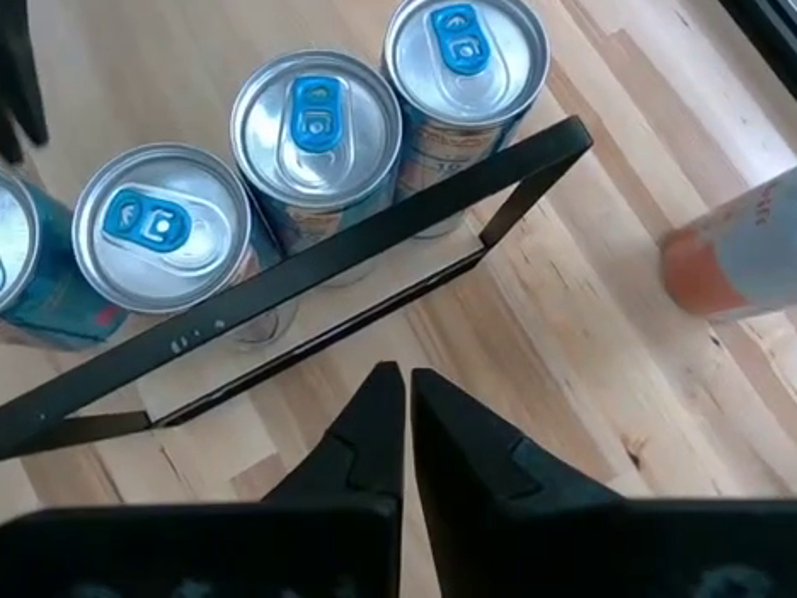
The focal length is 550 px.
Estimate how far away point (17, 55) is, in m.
0.20
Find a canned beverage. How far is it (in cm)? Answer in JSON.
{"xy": [796, 246], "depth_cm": 23.9}
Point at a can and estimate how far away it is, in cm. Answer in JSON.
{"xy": [467, 41], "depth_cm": 17.3}
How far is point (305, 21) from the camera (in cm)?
32.2
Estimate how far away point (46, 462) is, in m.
0.32
